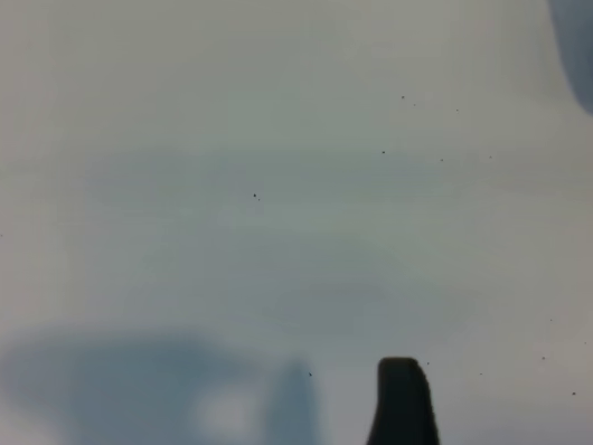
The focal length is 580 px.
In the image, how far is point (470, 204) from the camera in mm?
322

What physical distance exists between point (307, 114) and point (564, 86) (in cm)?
16.5

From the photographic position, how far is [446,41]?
38.1cm

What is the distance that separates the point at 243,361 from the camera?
0.920 ft

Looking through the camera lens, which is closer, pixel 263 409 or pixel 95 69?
pixel 263 409

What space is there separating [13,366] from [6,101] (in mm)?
162

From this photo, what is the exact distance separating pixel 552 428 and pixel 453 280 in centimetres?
8.1

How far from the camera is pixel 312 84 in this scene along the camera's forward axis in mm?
362

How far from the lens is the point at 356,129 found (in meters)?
0.35

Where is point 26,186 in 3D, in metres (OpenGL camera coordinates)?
(-0.149, 0.020, -0.324)

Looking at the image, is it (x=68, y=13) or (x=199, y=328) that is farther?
(x=68, y=13)

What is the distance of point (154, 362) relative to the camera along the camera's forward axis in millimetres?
280

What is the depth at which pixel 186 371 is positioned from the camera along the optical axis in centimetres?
27.8

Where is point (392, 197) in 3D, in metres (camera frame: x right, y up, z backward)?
(0.054, 0.014, -0.324)

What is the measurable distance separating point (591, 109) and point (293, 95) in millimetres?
184

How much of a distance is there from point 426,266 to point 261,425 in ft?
0.38

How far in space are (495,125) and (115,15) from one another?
0.841 feet

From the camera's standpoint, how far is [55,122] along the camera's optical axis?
1.127ft

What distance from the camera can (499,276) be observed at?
0.30 metres

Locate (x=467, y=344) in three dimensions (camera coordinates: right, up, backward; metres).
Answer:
(0.084, -0.060, -0.285)
